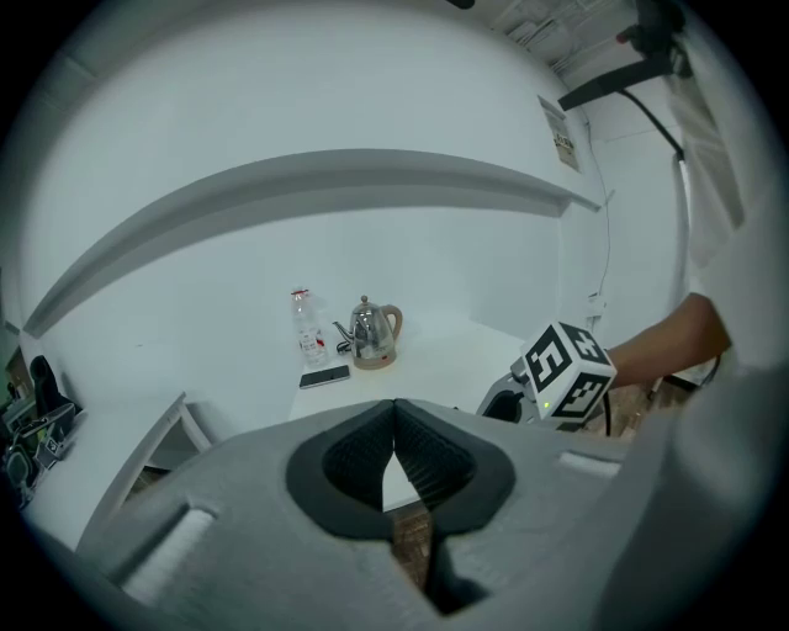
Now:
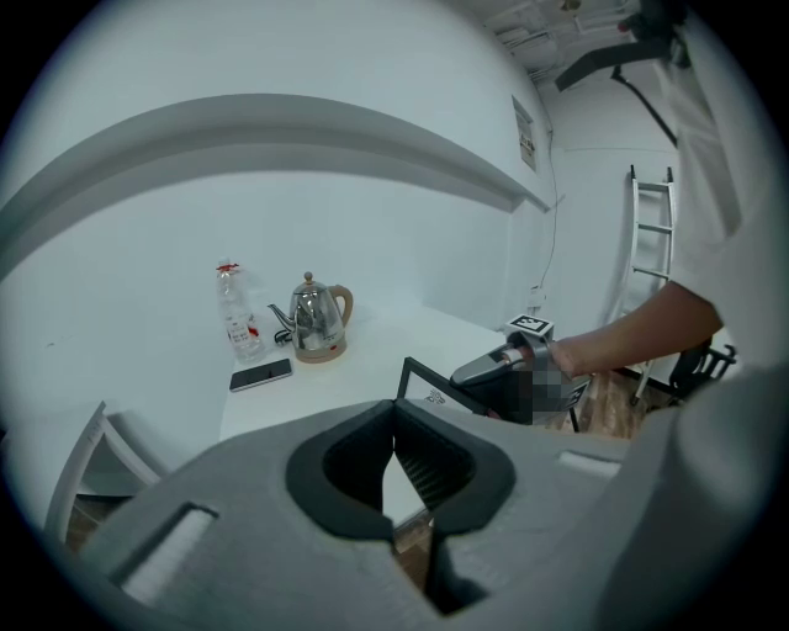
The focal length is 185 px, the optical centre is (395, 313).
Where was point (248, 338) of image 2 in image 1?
[316, 347]
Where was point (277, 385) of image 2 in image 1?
[337, 385]
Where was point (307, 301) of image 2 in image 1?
[363, 318]
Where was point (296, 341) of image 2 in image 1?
[354, 351]
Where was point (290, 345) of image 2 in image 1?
[349, 354]
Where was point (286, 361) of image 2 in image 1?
[345, 367]
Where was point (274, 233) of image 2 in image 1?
[335, 263]
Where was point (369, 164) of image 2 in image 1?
[410, 195]
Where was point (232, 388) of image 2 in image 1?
[301, 386]
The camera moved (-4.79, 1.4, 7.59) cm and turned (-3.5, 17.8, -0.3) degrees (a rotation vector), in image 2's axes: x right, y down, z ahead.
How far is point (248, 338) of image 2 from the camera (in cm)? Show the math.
In image 1: (316, 347)
Lens distortion: too large to triangulate
Estimated depth ≈ 44.1 cm
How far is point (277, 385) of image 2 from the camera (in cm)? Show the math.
In image 1: (337, 385)
Lens distortion: too large to triangulate
Estimated depth ≈ 38.7 cm
